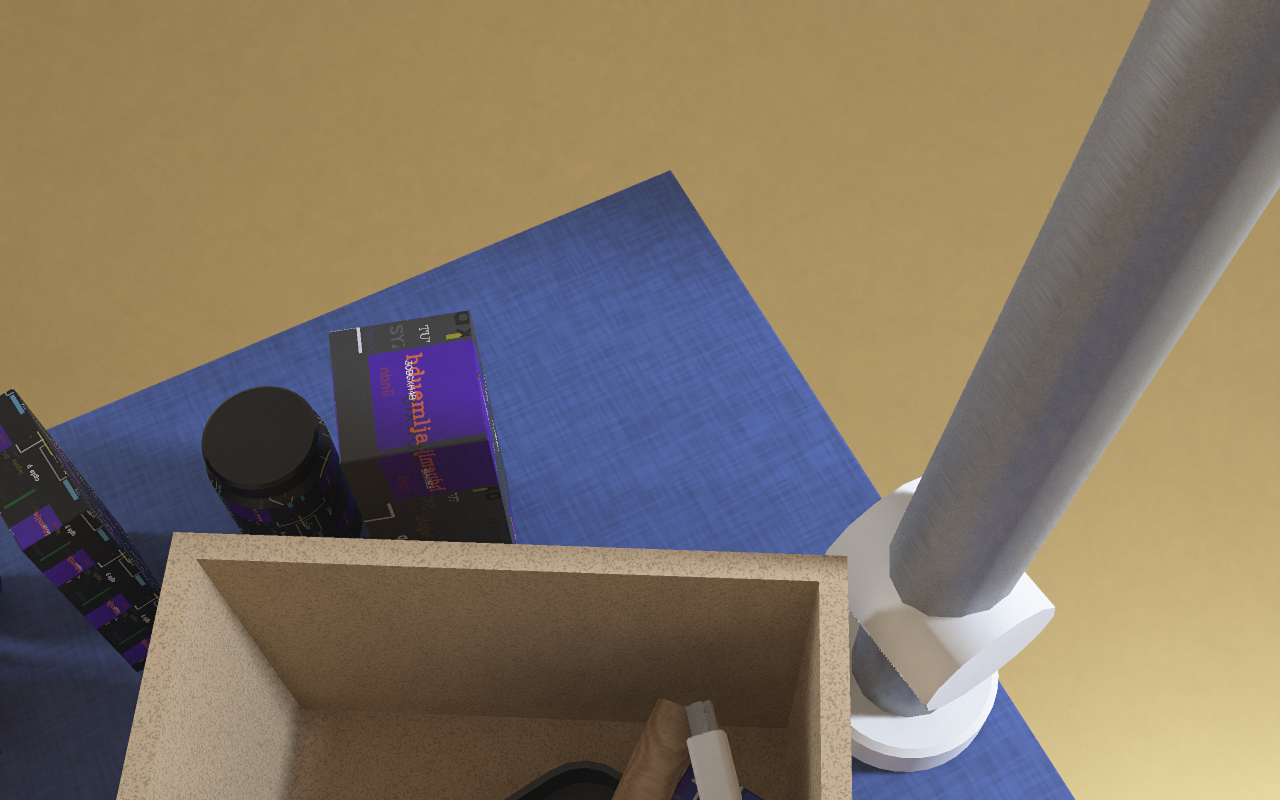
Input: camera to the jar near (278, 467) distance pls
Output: It's 80.1 centimeters away.
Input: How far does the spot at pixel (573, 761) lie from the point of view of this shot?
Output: Roughly 84.3 centimeters.
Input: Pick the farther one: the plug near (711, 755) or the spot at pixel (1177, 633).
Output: The spot at pixel (1177, 633) is further away.
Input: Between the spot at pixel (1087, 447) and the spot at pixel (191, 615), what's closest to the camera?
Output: Should be the spot at pixel (1087, 447).
